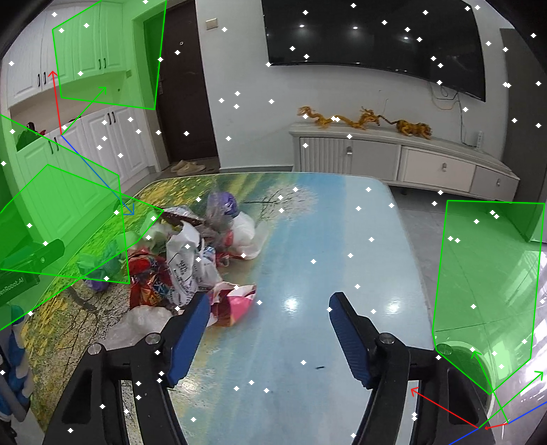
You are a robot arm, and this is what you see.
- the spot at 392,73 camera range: 99.0 cm
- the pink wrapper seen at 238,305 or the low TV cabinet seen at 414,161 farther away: The low TV cabinet
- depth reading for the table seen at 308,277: 22.1 cm
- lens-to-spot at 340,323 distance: 9.2 cm
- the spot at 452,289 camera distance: 64.3 cm
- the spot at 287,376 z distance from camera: 13.7 cm
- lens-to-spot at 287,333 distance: 17.0 cm
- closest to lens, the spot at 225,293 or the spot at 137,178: The spot at 225,293
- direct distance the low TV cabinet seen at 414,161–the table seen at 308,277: 121.8 cm
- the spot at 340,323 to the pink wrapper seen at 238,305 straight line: 10.5 cm
